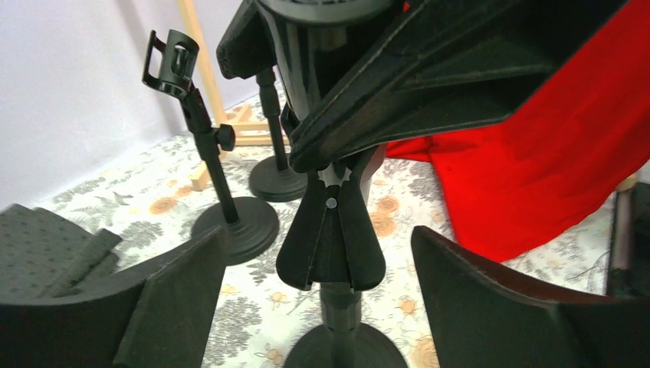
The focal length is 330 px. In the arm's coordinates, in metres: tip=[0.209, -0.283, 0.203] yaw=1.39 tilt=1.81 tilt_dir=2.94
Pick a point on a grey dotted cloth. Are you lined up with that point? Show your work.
Grey dotted cloth: pixel (55, 257)
Going straight down, the gripper lands at: (321, 228)
Gap right in the picture: about -0.341 m
Gap up in the picture: about 0.156 m (as if seen from straight overhead; perspective puts the point's pixel below the landing spot)
Picture right, in the arm's axes = (cos(yaw), sin(yaw)) = (cos(1.39), sin(1.39)) = (0.180, 0.984)
Picture up, in the arm's axes = (-sin(yaw), cos(yaw)) = (-0.984, 0.180)
Move = gap right * picture right + gap up * picture up = -0.341 * (0.180, 0.984) + 0.156 * (-0.984, 0.180) = (-0.215, -0.307) m
Goal = tip + move = (0.209, -0.283) + (-0.215, -0.307) = (-0.006, -0.590) m
Length of the move = sqrt((-0.215)^2 + (-0.307)^2) = 0.375 m
Lined up (within 0.02 m)? 0.375 >= 0.02, so no
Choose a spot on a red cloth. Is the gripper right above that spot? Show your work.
Red cloth: pixel (531, 170)
Going straight down, the gripper lands at: (321, 228)
Gap right in the picture: about 0.265 m
Gap up in the picture: about 0.262 m
Picture right, in the arm's axes = (cos(yaw), sin(yaw)) = (cos(1.39), sin(1.39)) = (0.180, 0.984)
Picture up, in the arm's axes = (-sin(yaw), cos(yaw)) = (-0.984, 0.180)
Move = gap right * picture right + gap up * picture up = 0.265 * (0.180, 0.984) + 0.262 * (-0.984, 0.180) = (-0.210, 0.308) m
Goal = tip + move = (0.209, -0.283) + (-0.210, 0.308) = (-0.001, 0.025) m
Length of the move = sqrt((-0.210)^2 + 0.308^2) = 0.373 m
Lined up (within 0.02 m)? 0.373 >= 0.02, so no
